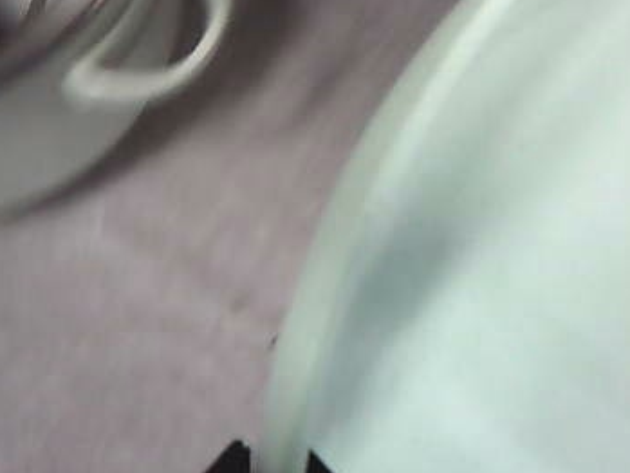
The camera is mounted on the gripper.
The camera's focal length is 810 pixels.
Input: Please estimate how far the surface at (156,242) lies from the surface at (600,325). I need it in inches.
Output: around 10.3in
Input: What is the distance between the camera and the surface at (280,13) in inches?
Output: around 17.0in
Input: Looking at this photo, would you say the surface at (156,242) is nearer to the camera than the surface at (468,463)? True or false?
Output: false
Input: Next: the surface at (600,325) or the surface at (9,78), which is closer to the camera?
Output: the surface at (600,325)
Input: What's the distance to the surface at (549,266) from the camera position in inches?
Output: around 6.1in
